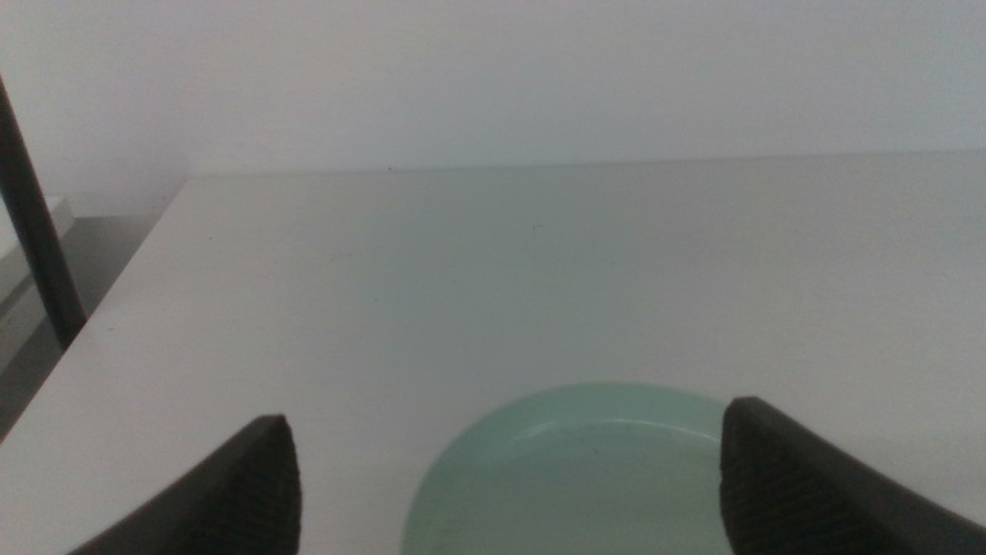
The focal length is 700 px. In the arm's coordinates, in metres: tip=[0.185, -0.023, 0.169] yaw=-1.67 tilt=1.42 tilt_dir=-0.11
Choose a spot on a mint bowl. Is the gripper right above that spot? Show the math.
Mint bowl: at (578, 461)
Where the gripper would land: below the image
Gap right in the image ≈ 0.041 m
Gap up in the image ≈ 0.146 m
Image right, in the arm's axes = (cos(yaw), sin(yaw)) = (cos(-1.67), sin(-1.67)) = (-0.099, -0.995)
Image up, in the arm's axes = (-sin(yaw), cos(yaw)) = (0.995, -0.099)
Move = gap right × image right + gap up × image up = 0.041 × (-0.099, -0.995) + 0.146 × (0.995, -0.099) = (0.141, -0.055) m
New position = tip + move = (0.185, -0.023) + (0.141, -0.055) = (0.326, -0.078) m
Distance to move = √(0.141² + (-0.055)²) = 0.151 m
Lined up (within 0.02 m)? 0.151 ≥ 0.02, so no
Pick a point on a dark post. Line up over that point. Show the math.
Dark post: at (37, 232)
Where the gripper would land: below the image
Gap right in the image ≈ -0.268 m
Gap up in the image ≈ 0.288 m
Image right, in the arm's axes = (cos(yaw), sin(yaw)) = (cos(-1.67), sin(-1.67)) = (-0.099, -0.995)
Image up, in the arm's axes = (-sin(yaw), cos(yaw)) = (0.995, -0.099)
Move = gap right × image right + gap up × image up = -0.268 × (-0.099, -0.995) + 0.288 × (0.995, -0.099) = (0.313, 0.238) m
New position = tip + move = (0.185, -0.023) + (0.313, 0.238) = (0.498, 0.215) m
Distance to move = √(0.313² + 0.238²) = 0.393 m
Lined up already (within 0.02 m)? 0.393 ≥ 0.02, so no
